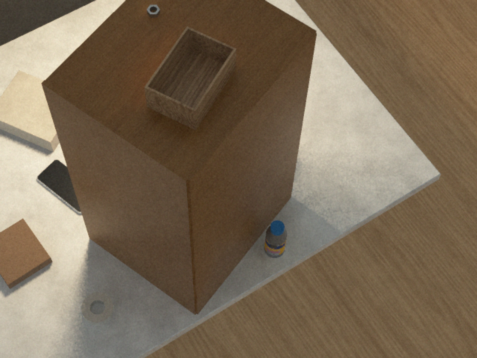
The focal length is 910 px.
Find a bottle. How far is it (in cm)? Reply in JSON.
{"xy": [275, 239], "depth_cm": 193.6}
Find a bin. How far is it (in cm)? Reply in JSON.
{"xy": [191, 77], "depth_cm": 148.5}
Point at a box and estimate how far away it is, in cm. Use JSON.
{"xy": [20, 253], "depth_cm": 198.1}
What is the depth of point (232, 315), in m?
2.65
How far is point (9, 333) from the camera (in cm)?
192.5
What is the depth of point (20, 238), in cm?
199.8
